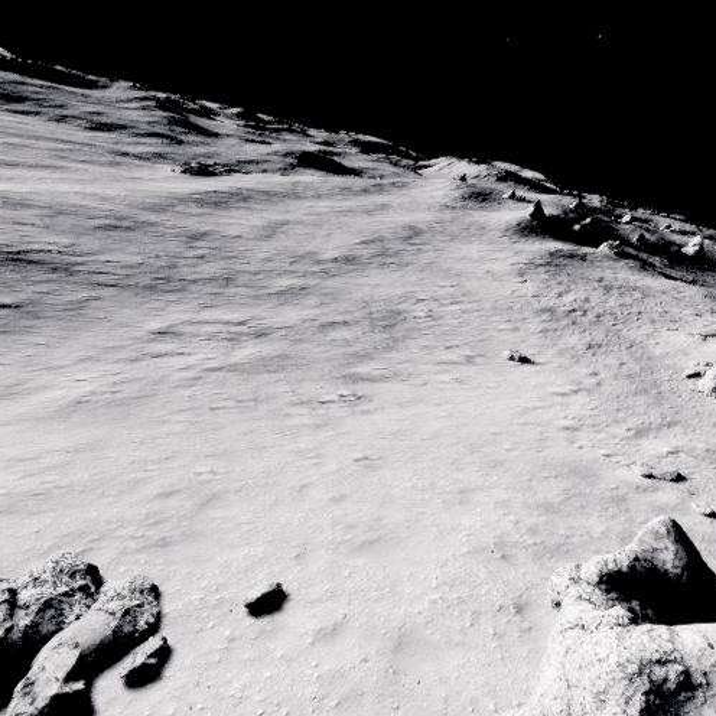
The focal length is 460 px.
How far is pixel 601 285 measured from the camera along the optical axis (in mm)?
46918

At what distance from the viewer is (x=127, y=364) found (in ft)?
72.8

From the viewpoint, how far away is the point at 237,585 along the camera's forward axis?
8925mm

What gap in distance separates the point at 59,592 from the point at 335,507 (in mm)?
5453

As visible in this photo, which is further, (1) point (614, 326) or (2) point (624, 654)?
(1) point (614, 326)

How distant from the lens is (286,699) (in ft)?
21.8

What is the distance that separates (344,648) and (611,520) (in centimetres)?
747

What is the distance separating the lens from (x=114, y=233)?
4414 cm

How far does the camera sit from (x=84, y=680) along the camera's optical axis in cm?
693

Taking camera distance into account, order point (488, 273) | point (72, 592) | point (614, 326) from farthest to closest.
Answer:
point (488, 273), point (614, 326), point (72, 592)

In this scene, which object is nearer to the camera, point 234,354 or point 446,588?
point 446,588

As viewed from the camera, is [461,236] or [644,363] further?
[461,236]

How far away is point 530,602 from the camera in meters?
8.32

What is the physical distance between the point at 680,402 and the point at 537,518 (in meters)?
15.1

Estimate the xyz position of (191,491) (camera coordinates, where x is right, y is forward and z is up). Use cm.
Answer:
(-410, 1215, -327)

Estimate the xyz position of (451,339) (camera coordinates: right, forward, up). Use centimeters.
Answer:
(627, 3029, 130)

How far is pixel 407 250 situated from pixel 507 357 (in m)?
30.5

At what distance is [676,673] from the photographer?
4.64 m

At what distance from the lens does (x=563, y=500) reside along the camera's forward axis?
478 inches

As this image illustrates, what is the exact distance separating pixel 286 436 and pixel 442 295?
27.9 m

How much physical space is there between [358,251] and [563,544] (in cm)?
4503

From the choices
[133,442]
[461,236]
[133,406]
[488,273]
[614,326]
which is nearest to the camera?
[133,442]

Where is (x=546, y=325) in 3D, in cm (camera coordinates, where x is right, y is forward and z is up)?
(1419, 3356, 252)
